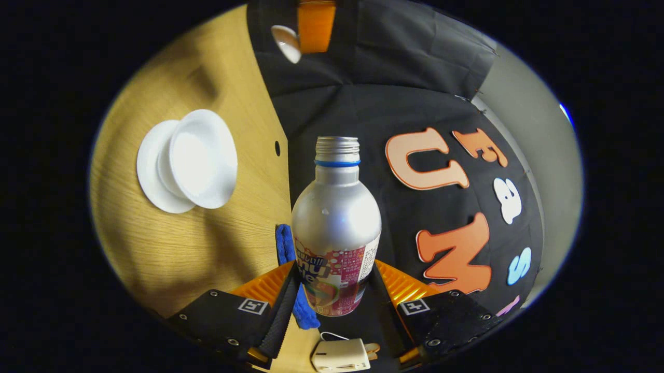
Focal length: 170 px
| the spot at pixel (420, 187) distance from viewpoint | 48.6 centimetres |
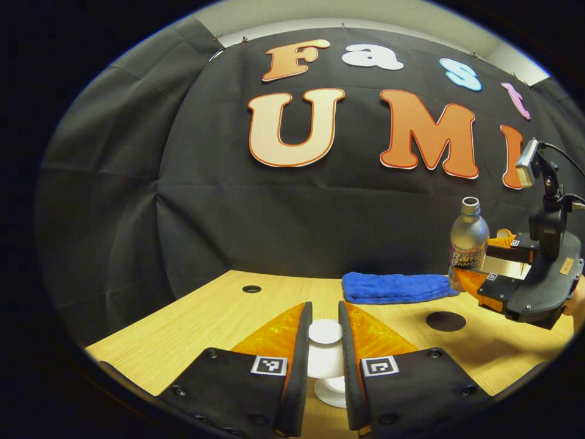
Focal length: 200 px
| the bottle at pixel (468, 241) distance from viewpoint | 19.1 centimetres |
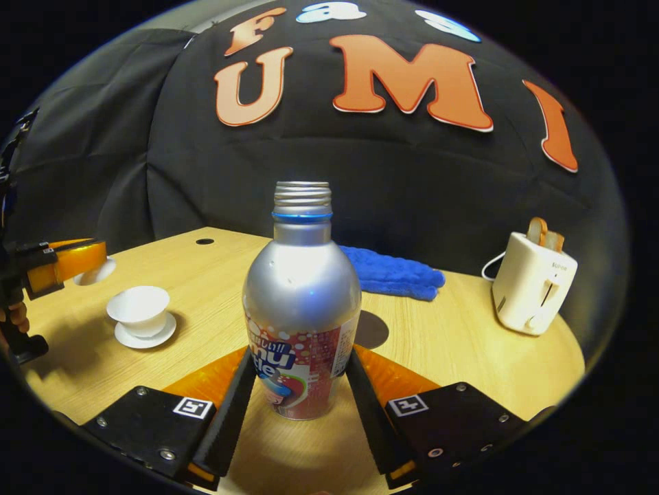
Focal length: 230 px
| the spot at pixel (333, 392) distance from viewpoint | 12.1 centimetres |
